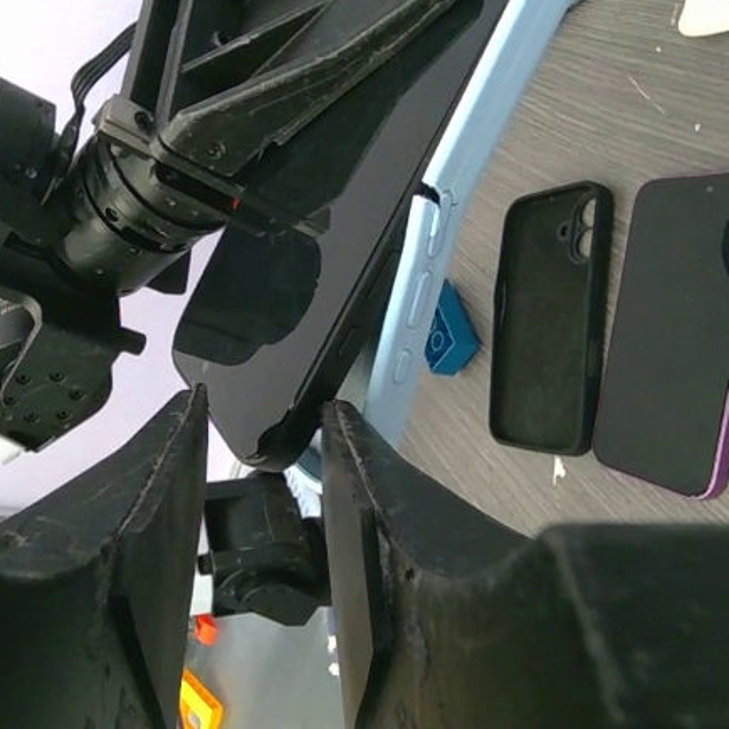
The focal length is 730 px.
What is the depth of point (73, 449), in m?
0.775
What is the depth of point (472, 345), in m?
0.474
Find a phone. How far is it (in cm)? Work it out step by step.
Location: (704, 217)
Edge pixels: (657, 484), (711, 174)
Apparent size = √((711 − 657)² + (484 − 174)²) = 315 px
Physical size ≈ 14.4 cm
Distance = focal length × physical size ÷ apparent size = 730 × 14.4 ÷ 315 = 33.4 cm
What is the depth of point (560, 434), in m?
0.398
